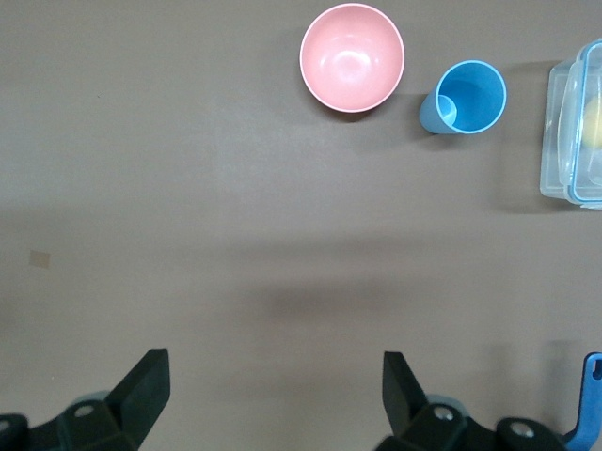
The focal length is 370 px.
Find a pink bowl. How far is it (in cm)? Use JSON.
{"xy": [352, 60], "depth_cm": 50.6}
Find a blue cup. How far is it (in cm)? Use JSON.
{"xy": [465, 103], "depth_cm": 49.7}
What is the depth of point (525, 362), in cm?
57.0
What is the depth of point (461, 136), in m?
0.53
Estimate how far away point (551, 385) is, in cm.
57.4
